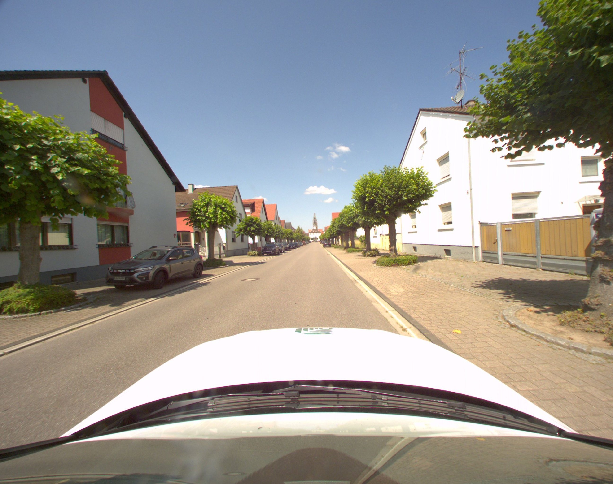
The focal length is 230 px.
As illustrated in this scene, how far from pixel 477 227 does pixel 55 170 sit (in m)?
14.8

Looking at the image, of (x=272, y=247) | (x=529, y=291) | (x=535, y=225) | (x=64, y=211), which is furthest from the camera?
(x=272, y=247)

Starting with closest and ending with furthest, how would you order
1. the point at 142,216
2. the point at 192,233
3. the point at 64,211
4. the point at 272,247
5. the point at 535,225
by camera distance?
the point at 64,211
the point at 535,225
the point at 142,216
the point at 192,233
the point at 272,247

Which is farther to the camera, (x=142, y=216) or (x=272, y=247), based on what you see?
(x=272, y=247)

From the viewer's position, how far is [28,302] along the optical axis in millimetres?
5599

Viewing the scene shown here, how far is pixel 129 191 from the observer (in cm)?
771

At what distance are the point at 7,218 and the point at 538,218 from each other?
50.2ft

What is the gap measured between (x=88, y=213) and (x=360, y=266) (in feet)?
36.7

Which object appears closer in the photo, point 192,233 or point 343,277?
point 343,277

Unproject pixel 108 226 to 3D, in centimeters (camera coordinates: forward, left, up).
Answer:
(1229, 1084, 75)

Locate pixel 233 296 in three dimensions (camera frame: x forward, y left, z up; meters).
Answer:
(6.61, 2.24, -1.57)

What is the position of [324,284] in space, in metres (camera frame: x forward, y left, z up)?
(7.87, -0.46, -1.50)

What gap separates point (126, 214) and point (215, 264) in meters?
5.74

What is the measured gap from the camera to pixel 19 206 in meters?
5.85

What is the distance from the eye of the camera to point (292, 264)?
49.4ft

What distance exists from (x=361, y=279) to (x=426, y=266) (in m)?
3.78

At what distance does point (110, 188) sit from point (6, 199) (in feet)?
6.62

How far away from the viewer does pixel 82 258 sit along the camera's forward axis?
10.5m

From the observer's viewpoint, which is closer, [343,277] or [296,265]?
[343,277]

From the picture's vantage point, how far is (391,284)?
7331mm

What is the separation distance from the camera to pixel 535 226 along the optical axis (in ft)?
25.5

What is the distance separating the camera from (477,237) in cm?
1050

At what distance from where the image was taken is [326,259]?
744 inches
